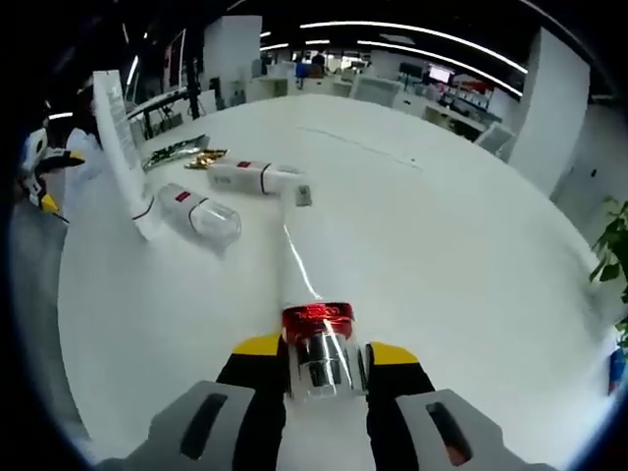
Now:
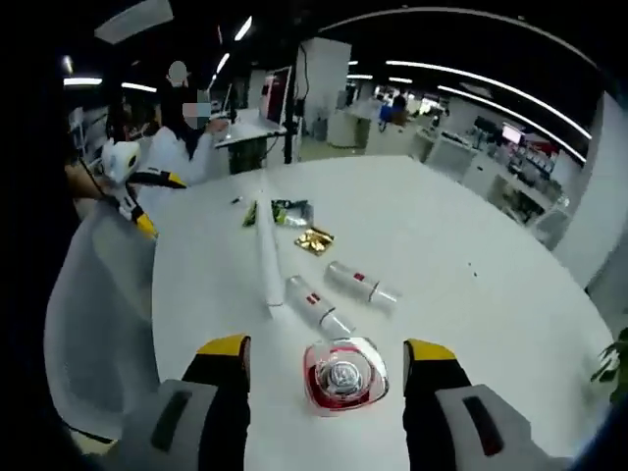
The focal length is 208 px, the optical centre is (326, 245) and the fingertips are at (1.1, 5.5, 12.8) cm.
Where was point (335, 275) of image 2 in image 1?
[216, 172]
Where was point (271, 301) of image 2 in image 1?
[134, 212]
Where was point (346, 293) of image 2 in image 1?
[237, 191]
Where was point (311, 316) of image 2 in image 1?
[185, 221]
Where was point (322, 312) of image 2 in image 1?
[191, 207]
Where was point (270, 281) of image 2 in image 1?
[126, 188]
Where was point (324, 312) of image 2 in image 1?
[193, 206]
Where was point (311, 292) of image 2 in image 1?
[182, 192]
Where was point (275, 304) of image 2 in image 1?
[138, 215]
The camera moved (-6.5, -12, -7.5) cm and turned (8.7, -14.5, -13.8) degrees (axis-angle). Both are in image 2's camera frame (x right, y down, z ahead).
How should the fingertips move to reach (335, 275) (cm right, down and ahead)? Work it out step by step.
In image 1: (216, 172)
Lens distortion: too large to triangulate
Depth by eye ≈ 32.4 cm
Right of the camera = (x − centre x) × depth ÷ focal length = (335 − 326) × 32.4 ÷ 208 = 1.4 cm
Down from the camera = (y − centre y) × depth ÷ focal length = (275 − 245) × 32.4 ÷ 208 = 4.7 cm
Offset = (right, down, depth) − fingertips = (1.4, 4.7, 32.4) − (1.1, 5.5, 12.8) = (0.3, -0.8, 19.6) cm
Is that point where the fingertips would close? no
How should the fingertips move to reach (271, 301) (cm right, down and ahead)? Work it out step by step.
In image 1: (134, 212)
Lens distortion: too large to triangulate
Depth by eye ≈ 25.7 cm
Right of the camera ≈ -7.1 cm
Down from the camera ≈ 7.3 cm
Offset = (right, down, depth) − fingertips = (-7.1, 7.3, 25.7) − (1.1, 5.5, 12.8) = (-8.2, 1.8, 12.9) cm
Is that point where the fingertips would close? no
